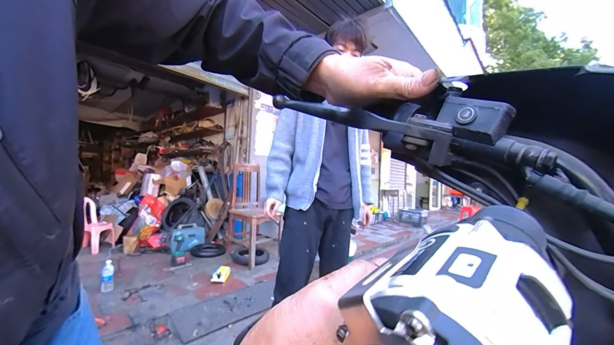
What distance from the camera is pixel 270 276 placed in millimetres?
2454

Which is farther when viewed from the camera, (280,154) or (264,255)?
(264,255)

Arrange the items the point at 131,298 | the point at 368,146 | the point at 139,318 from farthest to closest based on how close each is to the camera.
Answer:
the point at 131,298 → the point at 139,318 → the point at 368,146

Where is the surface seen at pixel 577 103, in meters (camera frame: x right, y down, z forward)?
(0.207, -0.053, 0.198)

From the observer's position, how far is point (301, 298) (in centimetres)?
12.6

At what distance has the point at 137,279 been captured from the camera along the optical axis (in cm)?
217.8

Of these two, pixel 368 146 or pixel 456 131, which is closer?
pixel 456 131

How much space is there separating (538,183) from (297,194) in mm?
997

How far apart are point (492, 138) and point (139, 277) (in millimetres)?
2740

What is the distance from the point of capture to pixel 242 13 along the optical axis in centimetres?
33.5

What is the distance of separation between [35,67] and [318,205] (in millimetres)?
1060

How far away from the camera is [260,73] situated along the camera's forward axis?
328mm

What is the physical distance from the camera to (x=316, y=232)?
44.48 inches

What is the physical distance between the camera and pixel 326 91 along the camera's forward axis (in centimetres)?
31.3

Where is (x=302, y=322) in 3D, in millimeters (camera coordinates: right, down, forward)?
(-2, 69, 118)

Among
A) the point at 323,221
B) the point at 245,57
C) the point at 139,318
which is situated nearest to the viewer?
the point at 245,57

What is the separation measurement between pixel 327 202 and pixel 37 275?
100.1 cm

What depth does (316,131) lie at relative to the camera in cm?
119.4

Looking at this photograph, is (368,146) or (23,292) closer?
(23,292)

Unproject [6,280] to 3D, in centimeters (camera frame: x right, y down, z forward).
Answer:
(-20.5, 7.4, 17.6)

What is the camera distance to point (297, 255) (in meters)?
1.10

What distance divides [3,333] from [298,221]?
3.316 ft

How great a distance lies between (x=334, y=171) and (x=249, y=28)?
92.9 centimetres
